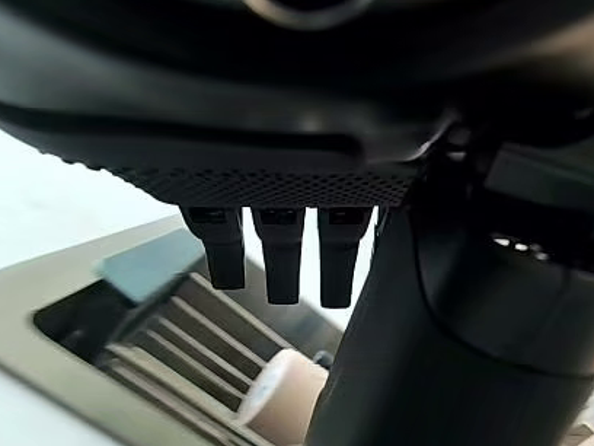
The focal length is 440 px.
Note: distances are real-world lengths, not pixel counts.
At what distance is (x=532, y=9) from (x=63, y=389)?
7.38 inches

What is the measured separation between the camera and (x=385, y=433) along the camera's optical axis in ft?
0.21

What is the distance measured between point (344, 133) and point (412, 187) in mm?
20

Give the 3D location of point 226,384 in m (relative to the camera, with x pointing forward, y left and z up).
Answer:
(0.397, 0.066, -0.150)

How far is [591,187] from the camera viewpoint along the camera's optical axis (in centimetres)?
5.7

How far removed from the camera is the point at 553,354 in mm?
57

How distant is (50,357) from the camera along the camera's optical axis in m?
0.18

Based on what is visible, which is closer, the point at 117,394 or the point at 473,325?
the point at 473,325

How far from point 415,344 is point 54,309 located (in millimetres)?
202

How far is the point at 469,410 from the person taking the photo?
0.198 feet

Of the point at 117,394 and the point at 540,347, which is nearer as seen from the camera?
the point at 540,347

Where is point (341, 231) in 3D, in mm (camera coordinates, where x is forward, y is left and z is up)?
(139, -14, -3)

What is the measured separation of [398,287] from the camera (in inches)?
2.54

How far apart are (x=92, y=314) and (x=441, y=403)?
0.22 m

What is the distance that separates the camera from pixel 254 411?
320 millimetres

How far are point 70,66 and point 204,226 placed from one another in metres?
0.08

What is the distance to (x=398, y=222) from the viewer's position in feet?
0.22

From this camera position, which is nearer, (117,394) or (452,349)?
(452,349)

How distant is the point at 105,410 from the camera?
17.2cm

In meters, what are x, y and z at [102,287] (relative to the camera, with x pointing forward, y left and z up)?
(0.250, 0.108, -0.037)
